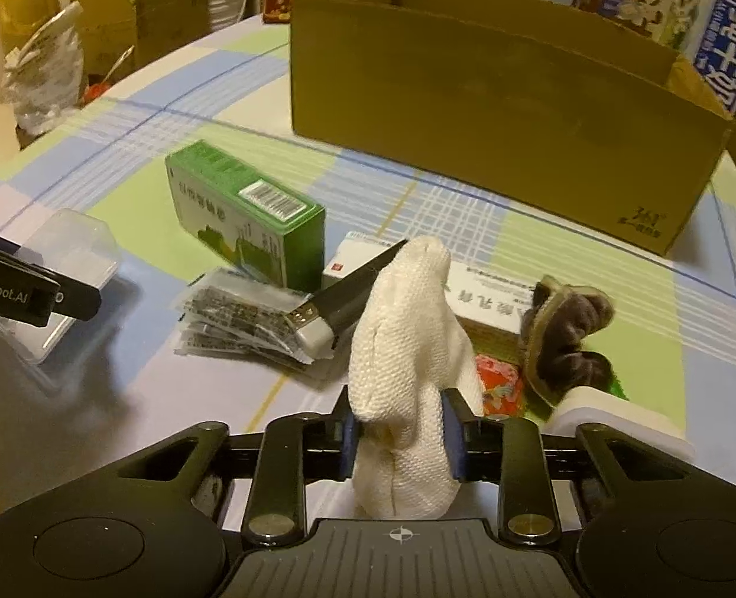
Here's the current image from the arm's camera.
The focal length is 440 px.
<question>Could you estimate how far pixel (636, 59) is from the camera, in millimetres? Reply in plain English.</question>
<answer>Roughly 357 mm.</answer>
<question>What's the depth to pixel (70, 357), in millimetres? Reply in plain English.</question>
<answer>Roughly 213 mm from the viewpoint.</answer>
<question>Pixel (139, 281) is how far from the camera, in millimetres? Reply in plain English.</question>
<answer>Roughly 255 mm from the viewpoint.</answer>
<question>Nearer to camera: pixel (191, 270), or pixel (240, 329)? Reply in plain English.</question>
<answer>It looks like pixel (240, 329) is nearer.</answer>
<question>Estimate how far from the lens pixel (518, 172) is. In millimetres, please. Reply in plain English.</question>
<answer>It's 313 mm away.</answer>
